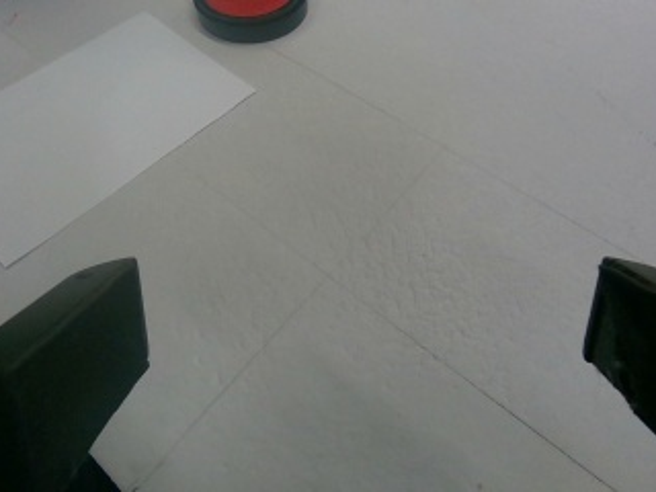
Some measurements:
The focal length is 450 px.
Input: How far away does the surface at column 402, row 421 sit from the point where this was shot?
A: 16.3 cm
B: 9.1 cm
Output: A: 16.3 cm
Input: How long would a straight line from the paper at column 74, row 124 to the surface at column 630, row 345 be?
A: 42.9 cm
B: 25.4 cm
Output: B: 25.4 cm
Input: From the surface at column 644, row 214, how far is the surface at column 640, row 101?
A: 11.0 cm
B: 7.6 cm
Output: B: 7.6 cm
